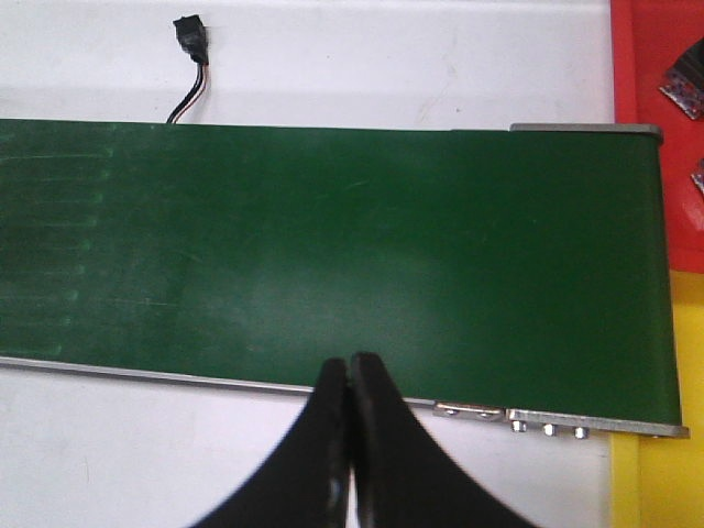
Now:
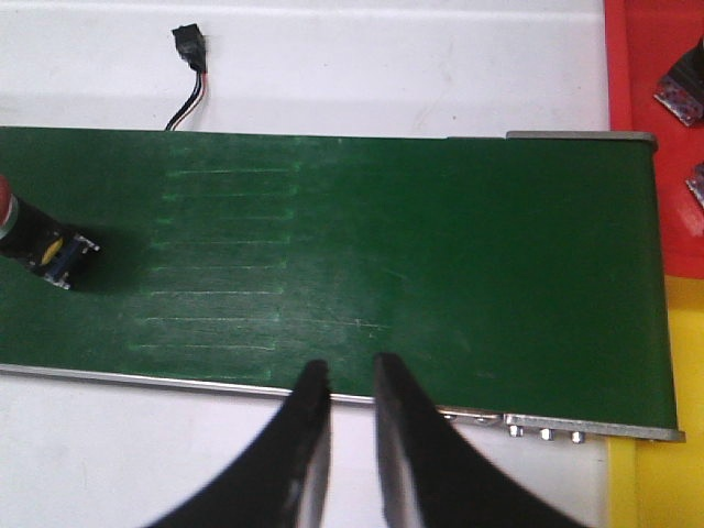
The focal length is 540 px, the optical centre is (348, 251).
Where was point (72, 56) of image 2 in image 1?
[72, 48]
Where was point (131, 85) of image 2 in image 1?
[132, 77]
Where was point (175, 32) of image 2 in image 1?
[176, 23]
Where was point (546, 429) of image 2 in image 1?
[549, 424]
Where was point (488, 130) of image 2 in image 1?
[492, 122]
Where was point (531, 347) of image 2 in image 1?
[535, 341]
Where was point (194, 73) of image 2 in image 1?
[195, 65]
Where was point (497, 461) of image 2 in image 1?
[499, 456]
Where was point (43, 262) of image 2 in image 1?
moved
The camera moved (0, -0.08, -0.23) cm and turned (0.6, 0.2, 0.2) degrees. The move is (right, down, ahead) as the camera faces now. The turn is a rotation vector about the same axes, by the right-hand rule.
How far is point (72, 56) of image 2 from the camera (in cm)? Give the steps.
In image 1: (72, 48)
Lens distortion: small
Corrected for the turn = (72, 48) rotated by (-0.6, -0.2, -0.2) degrees = (70, 55)
Shift in x = 70 − 72 = -2 px, too small to triangulate
Estimated depth ≈ 45.8 cm
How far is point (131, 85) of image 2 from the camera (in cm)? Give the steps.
In image 1: (132, 77)
Lens distortion: small
Corrected for the turn = (132, 77) rotated by (-0.6, -0.2, -0.2) degrees = (130, 84)
Shift in x = 130 − 131 = -1 px, too small to triangulate
Estimated depth ≈ 44.0 cm
